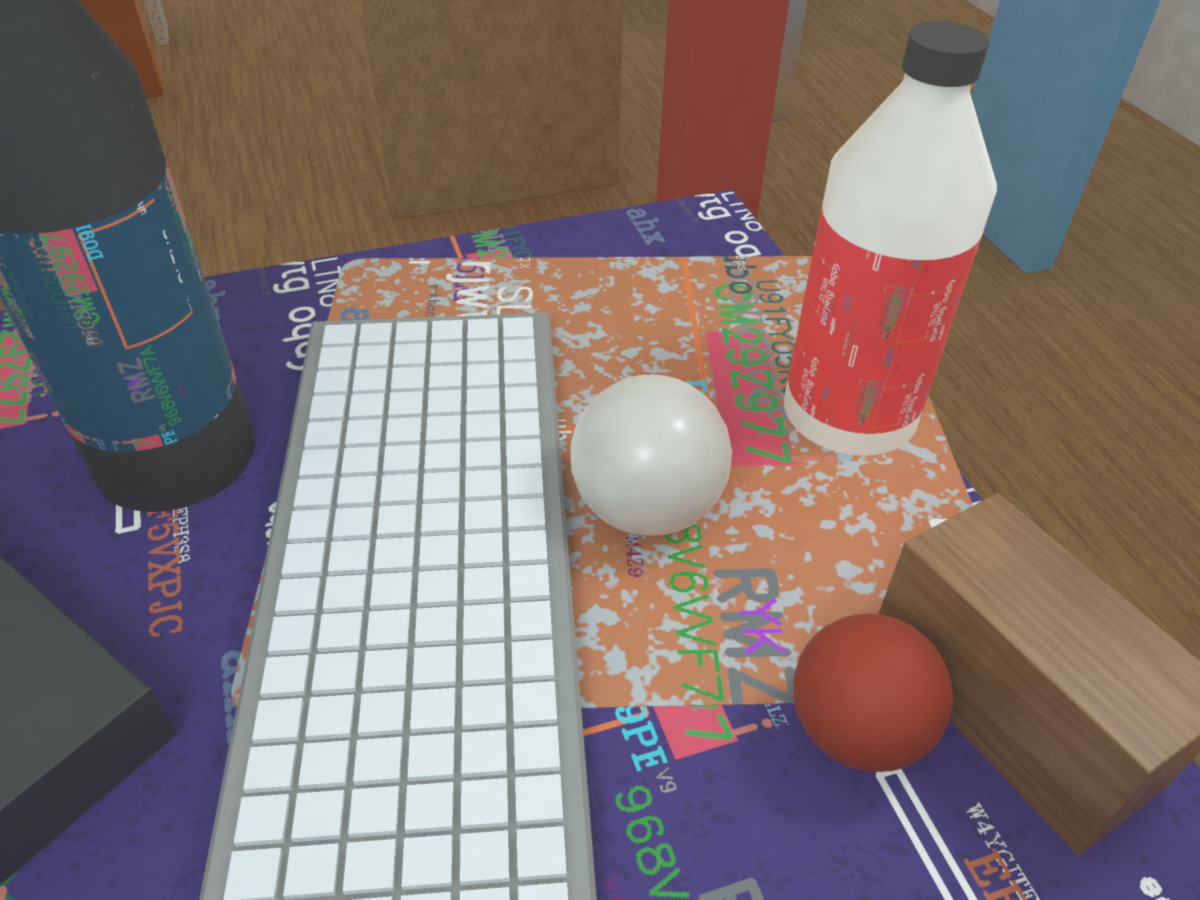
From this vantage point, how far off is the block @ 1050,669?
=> 33.2 cm
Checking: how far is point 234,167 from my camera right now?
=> 246.0 cm
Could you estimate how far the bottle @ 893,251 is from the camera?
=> 40.9 cm
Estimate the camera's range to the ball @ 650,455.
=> 40.3 cm
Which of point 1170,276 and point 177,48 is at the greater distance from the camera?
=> point 177,48
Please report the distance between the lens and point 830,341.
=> 45.5 cm
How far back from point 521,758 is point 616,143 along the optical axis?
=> 199.1 cm
